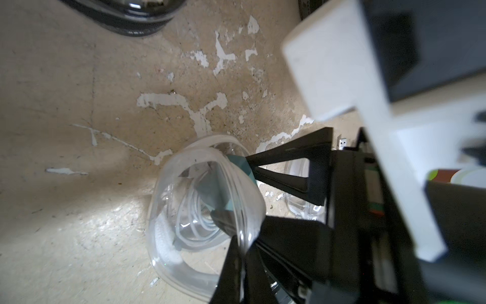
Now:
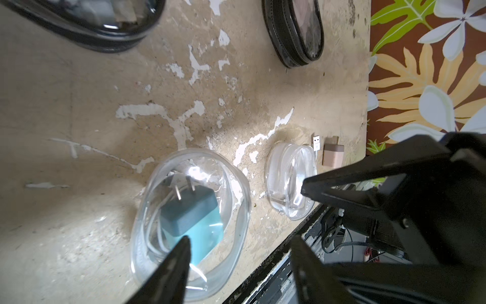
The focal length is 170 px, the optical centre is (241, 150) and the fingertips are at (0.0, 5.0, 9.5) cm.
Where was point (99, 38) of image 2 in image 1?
[123, 18]
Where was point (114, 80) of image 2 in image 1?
[137, 66]
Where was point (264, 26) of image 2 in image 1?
[297, 14]
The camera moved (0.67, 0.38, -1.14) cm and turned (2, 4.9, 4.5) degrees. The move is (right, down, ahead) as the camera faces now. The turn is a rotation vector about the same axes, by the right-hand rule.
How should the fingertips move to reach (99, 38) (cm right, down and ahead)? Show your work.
Match in image 1: (123, 18)
Lens distortion: small
Corrected for the turn = (123, 18) rotated by (-2, -4.9, -4.5) degrees = (93, 29)
Shift in y = 29 − 38 = -9 px, too small to triangulate
Depth ≈ 9.1 cm
Right of the camera ≈ -7.7 cm
Down from the camera ≈ -5.6 cm
From the fingertips = (right, down, depth) − fingertips = (-7.7, -5.6, 9.1) − (0.0, 5.0, 9.5) = (-7.7, -10.6, -0.4) cm
Between the fingers? no
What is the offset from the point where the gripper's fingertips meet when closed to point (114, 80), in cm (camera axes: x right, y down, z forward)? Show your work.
Match in image 1: (137, 66)
Lens distortion: small
Corrected for the turn = (137, 66) rotated by (-2, -4.9, -4.5) degrees = (111, 78)
Shift in x = 111 − 114 = -3 px, too small to triangulate
Depth ≈ 12.1 cm
Right of the camera ≈ -9.0 cm
Down from the camera ≈ -4.7 cm
From the fingertips = (right, down, depth) − fingertips = (-9.0, -4.7, 12.1) − (0.0, 5.0, 9.5) = (-9.0, -9.7, 2.6) cm
Between the fingers? no
